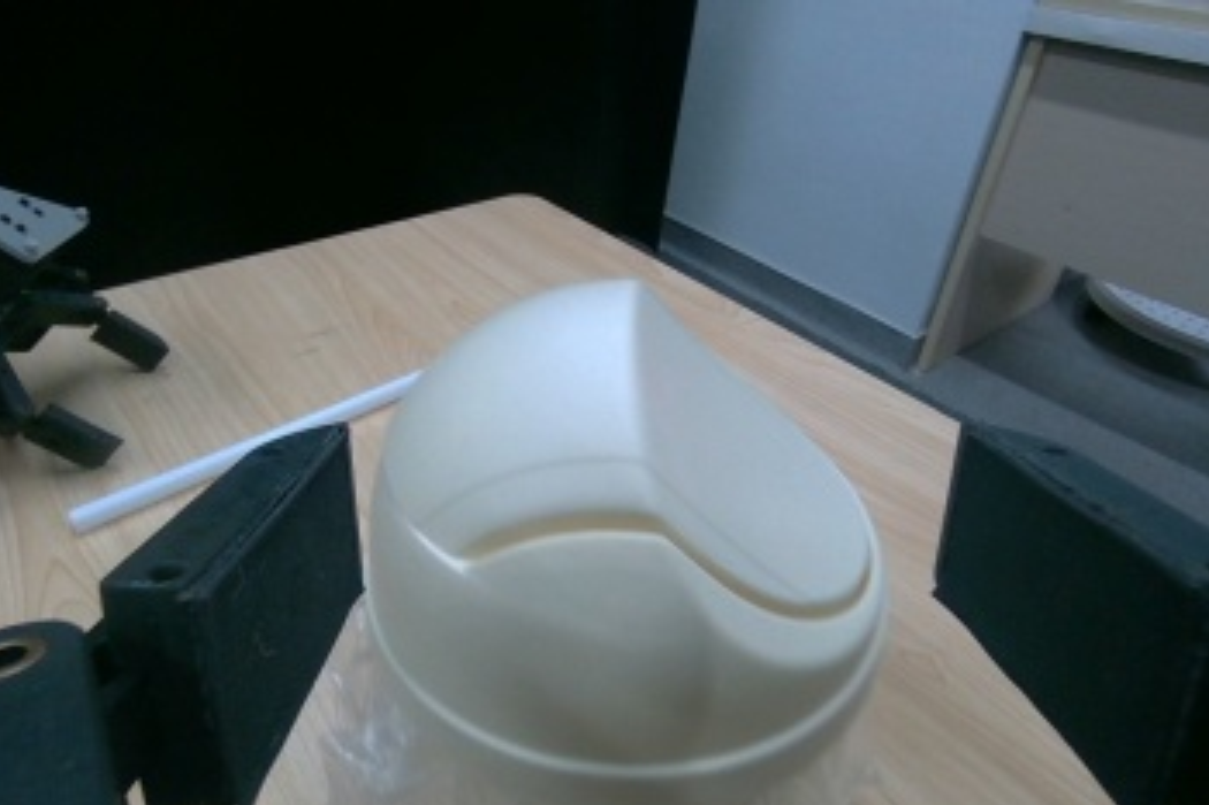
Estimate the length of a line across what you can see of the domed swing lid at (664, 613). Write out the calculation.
Real size ≈ 11.7 cm
Edges: (411, 388), (811, 744)
Size in the image = sqrt((811 - 411)^2 + (744 - 388)^2) = 535 px
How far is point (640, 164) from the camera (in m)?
1.777
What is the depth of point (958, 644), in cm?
33.6
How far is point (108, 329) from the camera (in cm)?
45.8
